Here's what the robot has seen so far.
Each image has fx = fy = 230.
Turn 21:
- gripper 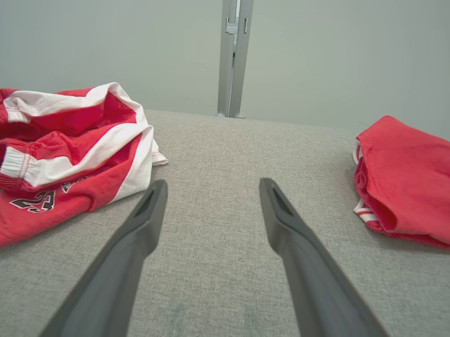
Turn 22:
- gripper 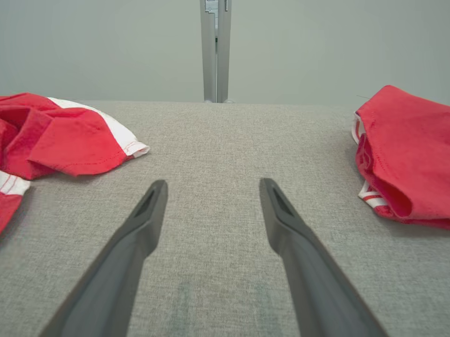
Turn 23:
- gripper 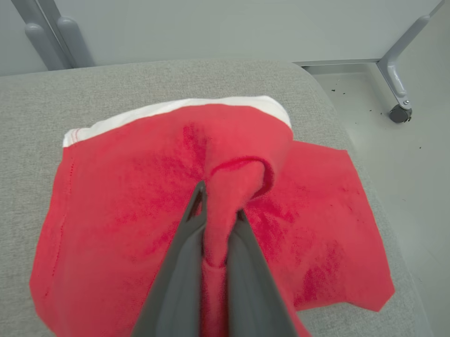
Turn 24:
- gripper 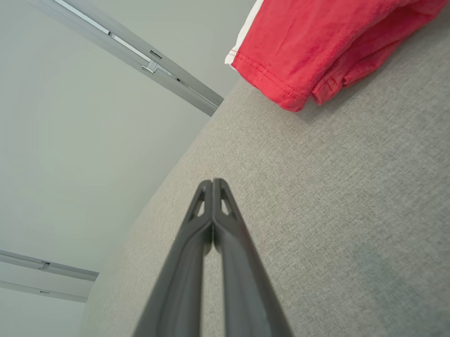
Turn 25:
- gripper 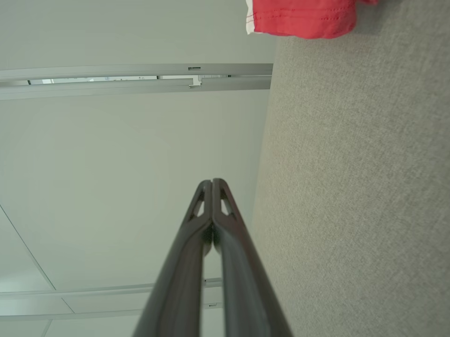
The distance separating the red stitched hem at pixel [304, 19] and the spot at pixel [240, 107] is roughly 57.3 cm.
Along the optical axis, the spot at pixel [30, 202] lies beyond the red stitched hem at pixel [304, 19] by 63.0 cm.
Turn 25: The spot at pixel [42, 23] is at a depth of 53.5 cm.
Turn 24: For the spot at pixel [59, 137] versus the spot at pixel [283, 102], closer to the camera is the spot at pixel [283, 102].
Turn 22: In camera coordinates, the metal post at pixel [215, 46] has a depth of 61.7 cm.
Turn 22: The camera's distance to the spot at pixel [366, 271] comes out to 15.8 cm.
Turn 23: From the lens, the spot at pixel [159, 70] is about 29.4 cm away.
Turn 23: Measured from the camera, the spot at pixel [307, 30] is 62.0 cm away.
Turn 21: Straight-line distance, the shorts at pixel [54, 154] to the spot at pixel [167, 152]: 12.5 cm.
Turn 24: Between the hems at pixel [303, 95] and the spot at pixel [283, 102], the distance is 1.7 cm.
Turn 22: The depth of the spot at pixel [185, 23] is 58.3 cm.
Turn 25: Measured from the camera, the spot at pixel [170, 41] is 61.5 cm away.
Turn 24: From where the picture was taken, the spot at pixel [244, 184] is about 24.6 cm away.
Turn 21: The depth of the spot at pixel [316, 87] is 67.8 cm.
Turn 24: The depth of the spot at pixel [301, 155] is 20.5 cm.
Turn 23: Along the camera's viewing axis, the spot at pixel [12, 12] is 40.0 cm out.
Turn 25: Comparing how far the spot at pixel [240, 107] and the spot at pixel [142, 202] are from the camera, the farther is the spot at pixel [142, 202].
